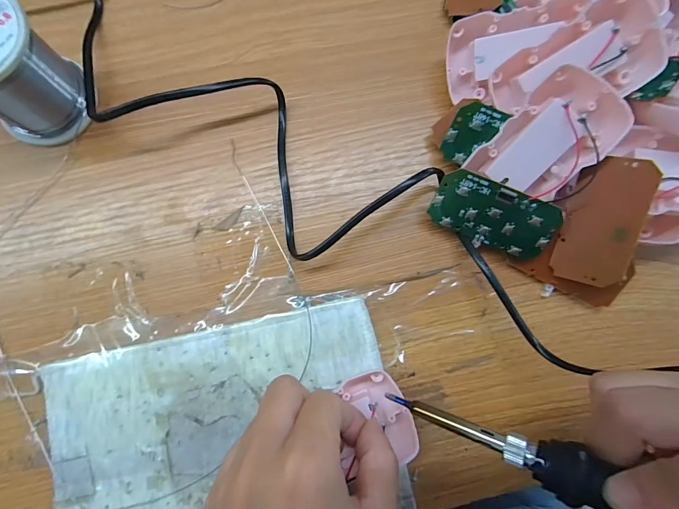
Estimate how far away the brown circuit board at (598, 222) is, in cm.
21.2
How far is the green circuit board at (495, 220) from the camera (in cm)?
22.1
